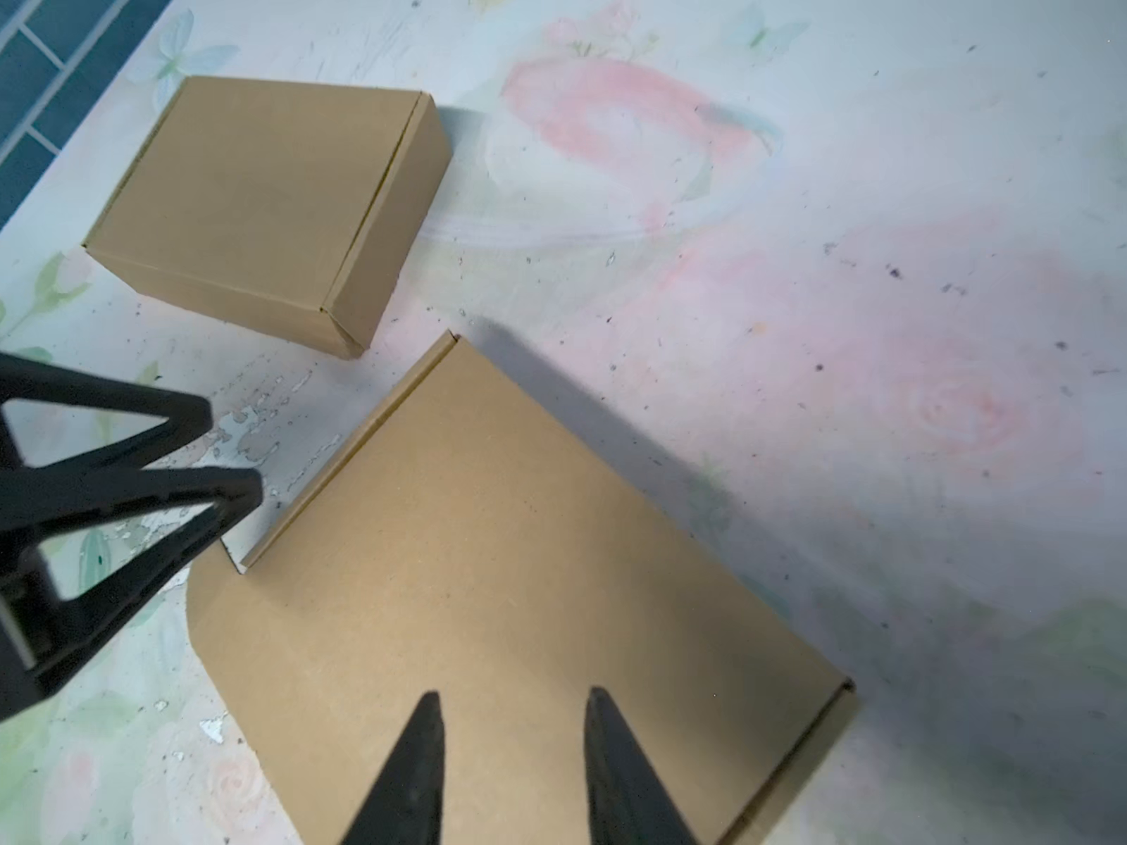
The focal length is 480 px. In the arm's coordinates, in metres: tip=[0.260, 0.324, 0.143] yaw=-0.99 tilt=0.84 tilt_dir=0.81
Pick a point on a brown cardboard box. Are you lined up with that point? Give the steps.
Brown cardboard box: at (268, 206)
Going straight down, the gripper lands at: (561, 675)
Error right in the picture ≈ -0.165 m
Error up in the picture ≈ 0.236 m
Picture right, in the arm's axes = (cos(yaw), sin(yaw)) = (cos(-0.99), sin(-0.99)) = (0.549, -0.836)
Picture up, in the arm's axes = (-sin(yaw), cos(yaw)) = (0.836, 0.549)
Move = error right × picture right + error up × picture up = -0.165 × (0.549, -0.836) + 0.236 × (0.836, 0.549) = (0.107, 0.268) m
New position = tip + move = (0.260, 0.324) + (0.107, 0.268) = (0.367, 0.592) m
Distance to move = √(0.107² + 0.268²) = 0.289 m
Lined up (within 0.02 m)? 0.289 ≥ 0.02, so no
